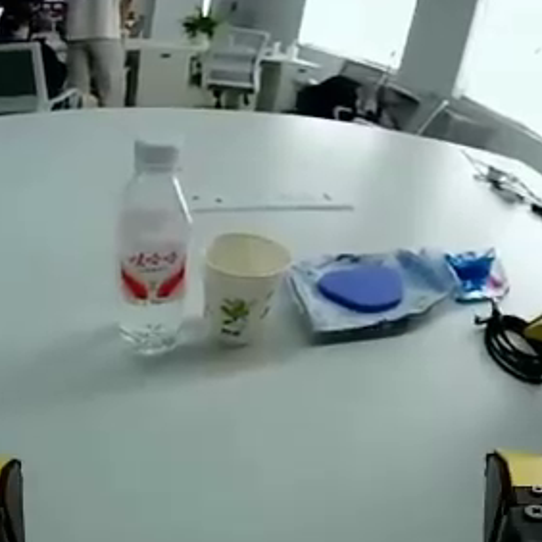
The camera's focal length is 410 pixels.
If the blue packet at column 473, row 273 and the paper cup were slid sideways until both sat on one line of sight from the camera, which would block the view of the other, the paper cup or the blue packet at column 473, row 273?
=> the paper cup
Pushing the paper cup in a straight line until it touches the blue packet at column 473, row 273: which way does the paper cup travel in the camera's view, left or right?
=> right
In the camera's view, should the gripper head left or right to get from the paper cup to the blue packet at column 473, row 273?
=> right
